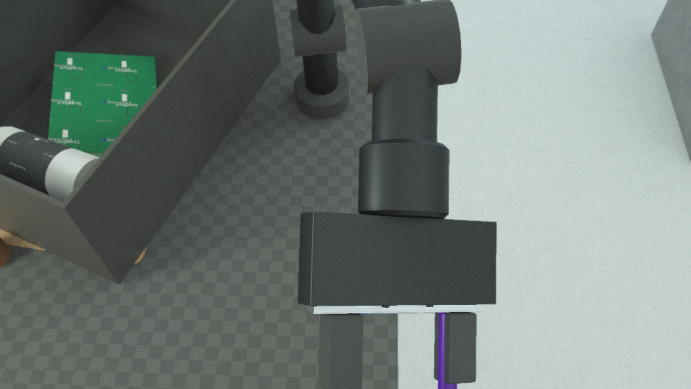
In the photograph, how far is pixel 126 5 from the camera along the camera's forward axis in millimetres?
1018

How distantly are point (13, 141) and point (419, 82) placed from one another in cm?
51.5

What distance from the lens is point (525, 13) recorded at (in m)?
2.317

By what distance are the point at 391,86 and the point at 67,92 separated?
58.3 centimetres

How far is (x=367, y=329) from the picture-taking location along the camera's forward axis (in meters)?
0.731

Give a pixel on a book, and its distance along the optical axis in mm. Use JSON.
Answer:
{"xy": [97, 97], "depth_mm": 865}

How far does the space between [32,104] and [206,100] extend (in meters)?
0.297

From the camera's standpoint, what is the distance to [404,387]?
1.600 metres

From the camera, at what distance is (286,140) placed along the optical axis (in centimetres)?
88.0

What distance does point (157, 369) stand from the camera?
0.711 m

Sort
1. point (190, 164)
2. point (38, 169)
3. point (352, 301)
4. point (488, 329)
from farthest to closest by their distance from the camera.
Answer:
1. point (488, 329)
2. point (190, 164)
3. point (38, 169)
4. point (352, 301)

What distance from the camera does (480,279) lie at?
1.495ft

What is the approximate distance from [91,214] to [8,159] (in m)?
0.140

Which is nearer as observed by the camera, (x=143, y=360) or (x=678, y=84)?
(x=143, y=360)

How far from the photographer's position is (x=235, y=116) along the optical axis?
2.924 ft

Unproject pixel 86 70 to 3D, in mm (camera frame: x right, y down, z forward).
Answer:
(-354, -169, 894)

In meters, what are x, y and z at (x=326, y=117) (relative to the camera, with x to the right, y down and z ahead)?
(-0.026, -0.105, 0.892)

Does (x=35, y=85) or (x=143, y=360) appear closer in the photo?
(x=143, y=360)
